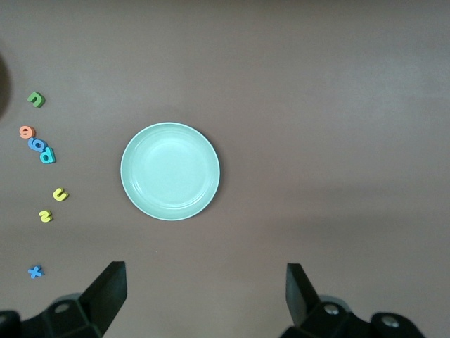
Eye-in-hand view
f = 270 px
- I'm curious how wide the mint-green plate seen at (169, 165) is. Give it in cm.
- The span of the mint-green plate seen at (169, 165) from edge to edge is 19.8 cm.
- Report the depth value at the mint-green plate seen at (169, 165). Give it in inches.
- Looking through the camera, the mint-green plate seen at (169, 165) is about 22.1 in away.
